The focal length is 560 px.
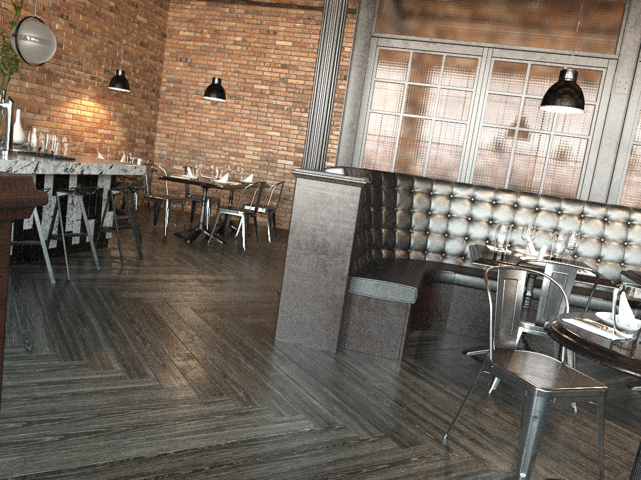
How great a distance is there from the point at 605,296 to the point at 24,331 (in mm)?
4030

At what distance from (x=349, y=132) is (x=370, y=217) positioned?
140 cm

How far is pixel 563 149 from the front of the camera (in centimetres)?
507

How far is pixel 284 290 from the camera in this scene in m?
3.65

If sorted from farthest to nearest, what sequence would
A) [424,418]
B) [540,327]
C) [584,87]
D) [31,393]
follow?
1. [584,87]
2. [540,327]
3. [424,418]
4. [31,393]

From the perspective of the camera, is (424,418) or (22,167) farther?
(22,167)

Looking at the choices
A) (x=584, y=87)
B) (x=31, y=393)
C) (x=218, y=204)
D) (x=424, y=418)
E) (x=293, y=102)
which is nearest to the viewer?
(x=31, y=393)

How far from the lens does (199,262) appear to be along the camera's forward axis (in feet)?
18.9

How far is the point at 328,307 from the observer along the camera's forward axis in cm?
359

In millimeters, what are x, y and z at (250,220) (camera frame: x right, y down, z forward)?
(-1182, -334, 9397)

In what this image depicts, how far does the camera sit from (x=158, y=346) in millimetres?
3301

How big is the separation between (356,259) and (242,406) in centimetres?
152

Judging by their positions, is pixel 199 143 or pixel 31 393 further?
pixel 199 143

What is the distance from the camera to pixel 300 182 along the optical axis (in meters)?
3.55

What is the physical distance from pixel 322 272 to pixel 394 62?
2702 mm

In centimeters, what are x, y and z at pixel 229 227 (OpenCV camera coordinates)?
(-140, -19, 851)

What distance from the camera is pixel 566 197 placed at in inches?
201

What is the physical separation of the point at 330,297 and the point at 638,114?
11.0 feet

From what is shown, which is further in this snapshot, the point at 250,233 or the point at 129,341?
the point at 250,233

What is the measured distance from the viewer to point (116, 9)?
804 cm

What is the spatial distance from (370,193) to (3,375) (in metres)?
2.82

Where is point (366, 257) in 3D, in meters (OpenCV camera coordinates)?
(0.36, 0.13, 4.29)

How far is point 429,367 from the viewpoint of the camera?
11.9 feet
